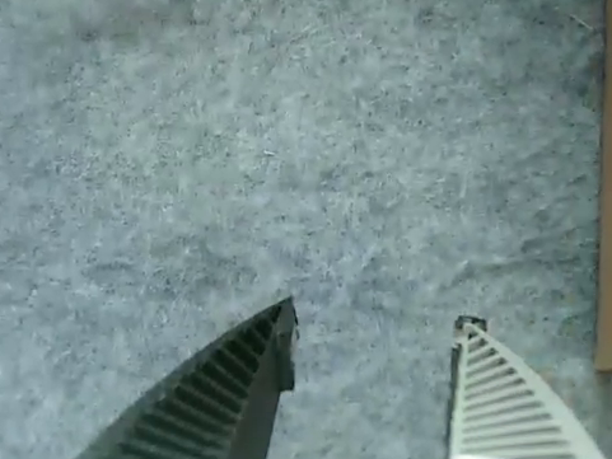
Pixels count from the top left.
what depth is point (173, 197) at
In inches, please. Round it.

7 in or so.

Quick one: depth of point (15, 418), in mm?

The depth is 158 mm.

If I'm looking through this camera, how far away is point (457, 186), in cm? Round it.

I'd estimate 16 cm.

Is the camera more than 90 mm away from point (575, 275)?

yes

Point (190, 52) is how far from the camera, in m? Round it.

It's 0.18 m away.

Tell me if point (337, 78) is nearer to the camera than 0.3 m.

yes

